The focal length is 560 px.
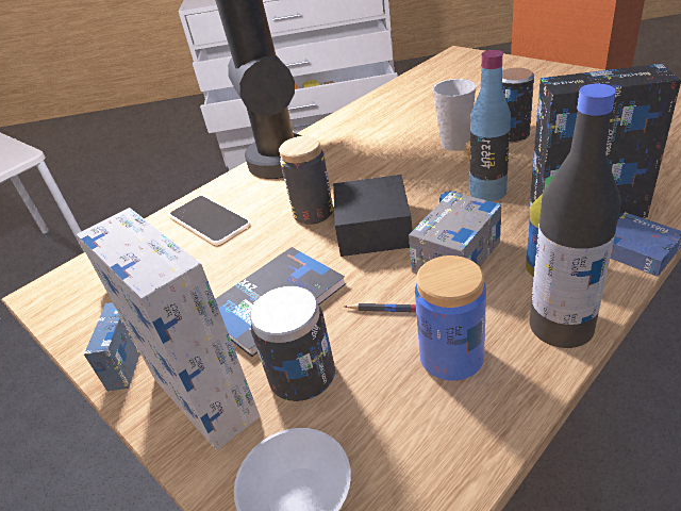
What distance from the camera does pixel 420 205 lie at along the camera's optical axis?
3.021 feet

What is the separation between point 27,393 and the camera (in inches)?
66.11

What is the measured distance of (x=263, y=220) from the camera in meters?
0.95

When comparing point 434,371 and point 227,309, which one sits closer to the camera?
point 434,371

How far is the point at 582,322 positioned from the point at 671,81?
1.086 feet

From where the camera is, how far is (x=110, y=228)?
1.849ft

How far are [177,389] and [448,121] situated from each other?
2.219 ft

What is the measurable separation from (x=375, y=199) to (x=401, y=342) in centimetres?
24.9

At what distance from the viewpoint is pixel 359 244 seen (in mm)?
831

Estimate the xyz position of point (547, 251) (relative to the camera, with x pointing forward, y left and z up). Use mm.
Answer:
(586, -220, 4)

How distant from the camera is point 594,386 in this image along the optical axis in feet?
4.63

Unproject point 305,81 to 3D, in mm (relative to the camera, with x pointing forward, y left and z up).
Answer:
(2439, 151, 762)

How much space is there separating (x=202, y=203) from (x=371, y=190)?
0.33m

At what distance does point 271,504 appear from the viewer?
549 millimetres

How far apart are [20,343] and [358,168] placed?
4.692 ft

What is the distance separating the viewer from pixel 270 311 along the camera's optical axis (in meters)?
0.60

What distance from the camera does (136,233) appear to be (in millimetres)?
549

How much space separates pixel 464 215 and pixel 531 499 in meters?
0.78

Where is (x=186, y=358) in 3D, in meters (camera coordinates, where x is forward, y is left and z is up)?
(0.529, 0.145, -0.097)
